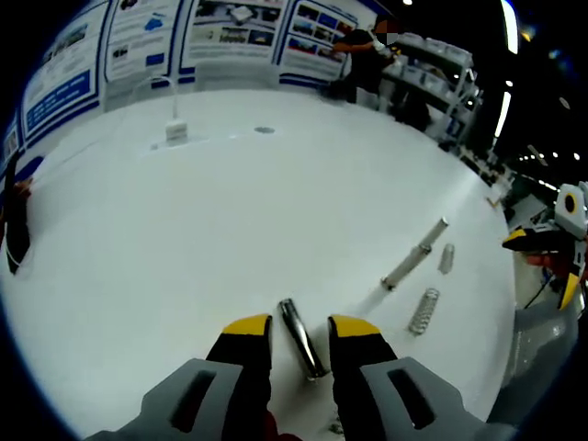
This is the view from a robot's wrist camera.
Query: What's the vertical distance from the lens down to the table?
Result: The camera is at 135 mm.
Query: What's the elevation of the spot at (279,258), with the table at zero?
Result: It's 0 mm up.
